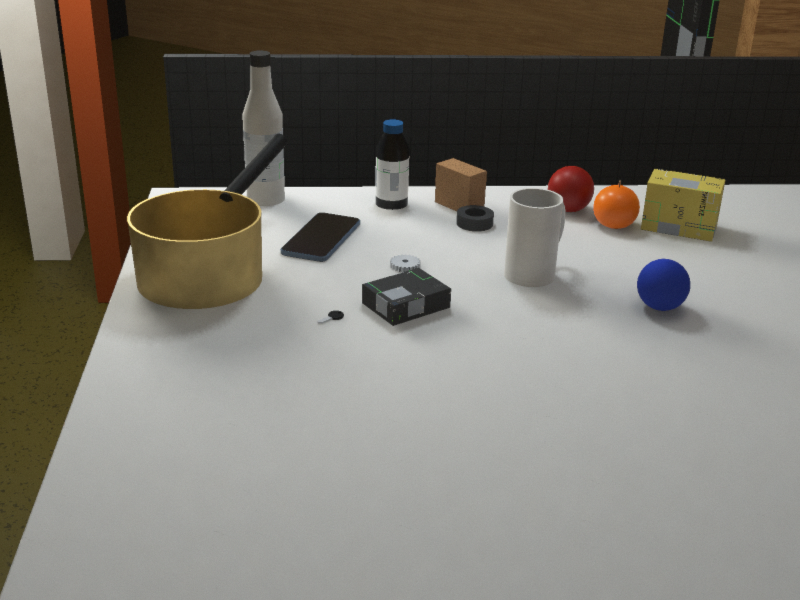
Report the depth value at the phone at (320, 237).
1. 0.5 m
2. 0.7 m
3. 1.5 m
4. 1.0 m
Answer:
3
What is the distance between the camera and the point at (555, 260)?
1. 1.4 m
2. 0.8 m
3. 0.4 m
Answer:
1
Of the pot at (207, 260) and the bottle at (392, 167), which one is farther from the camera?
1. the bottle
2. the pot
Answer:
1
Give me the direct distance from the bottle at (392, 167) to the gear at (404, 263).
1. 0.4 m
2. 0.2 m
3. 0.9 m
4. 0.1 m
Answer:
2
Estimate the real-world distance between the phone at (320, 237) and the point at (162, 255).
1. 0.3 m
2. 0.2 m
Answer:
1
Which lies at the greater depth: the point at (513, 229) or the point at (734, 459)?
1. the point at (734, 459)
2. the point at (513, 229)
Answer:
2
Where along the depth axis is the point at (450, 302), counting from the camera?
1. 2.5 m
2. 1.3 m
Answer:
2
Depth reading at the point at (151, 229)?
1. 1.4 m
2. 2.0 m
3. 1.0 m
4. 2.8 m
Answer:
1
